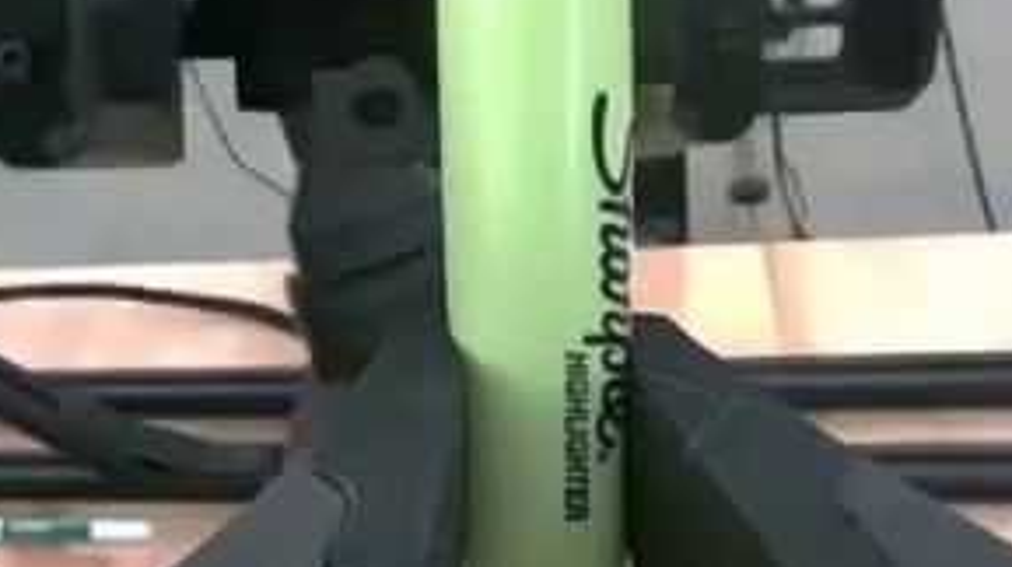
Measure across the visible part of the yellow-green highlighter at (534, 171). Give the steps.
True size ≈ 1.5 cm
Opposite edges: (442, 172), (627, 171)
Size in pixels = √((627 − 442)² + (172 − 171)²) = 185 px
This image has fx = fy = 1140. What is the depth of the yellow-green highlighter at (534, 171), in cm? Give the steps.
Distance from the camera = focal length × true size ÷ size in pixels = 1140 × 1.5 ÷ 185 = 9.2 cm
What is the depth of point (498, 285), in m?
0.091
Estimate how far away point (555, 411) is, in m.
0.090
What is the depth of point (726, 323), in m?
0.600
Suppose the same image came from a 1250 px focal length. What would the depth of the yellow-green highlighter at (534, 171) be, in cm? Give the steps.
Distance from the camera = focal length × true size ÷ size in pixels = 1250 × 1.5 ÷ 185 = 10.1 cm
